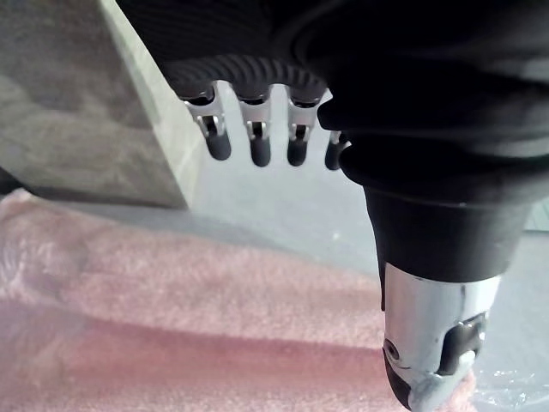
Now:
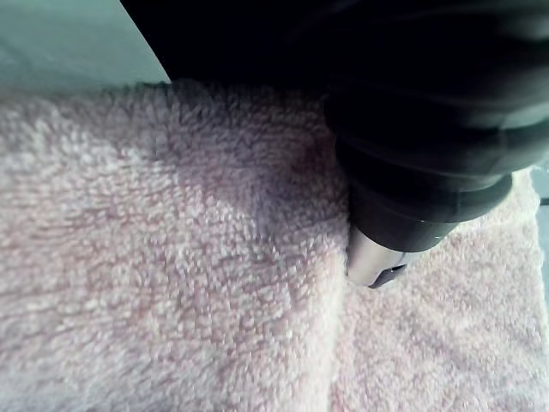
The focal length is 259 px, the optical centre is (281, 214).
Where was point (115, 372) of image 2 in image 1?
out of view
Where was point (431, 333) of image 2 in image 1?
out of view
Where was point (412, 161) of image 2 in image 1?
on the gripper
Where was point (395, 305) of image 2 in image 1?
out of view
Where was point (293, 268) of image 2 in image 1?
out of view
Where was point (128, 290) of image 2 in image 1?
out of view
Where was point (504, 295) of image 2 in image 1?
out of view
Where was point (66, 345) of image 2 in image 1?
out of view
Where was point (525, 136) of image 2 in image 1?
out of view
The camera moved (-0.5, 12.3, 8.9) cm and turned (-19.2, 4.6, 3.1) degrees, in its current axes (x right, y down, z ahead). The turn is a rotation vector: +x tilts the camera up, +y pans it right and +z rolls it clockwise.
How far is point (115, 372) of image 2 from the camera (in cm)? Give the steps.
Same point in image 1: out of view, so can't triangulate
Depth ≈ 7.6 cm
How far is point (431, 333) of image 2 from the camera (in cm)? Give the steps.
Same point in image 1: out of view, so can't triangulate
Depth ≈ 10.5 cm
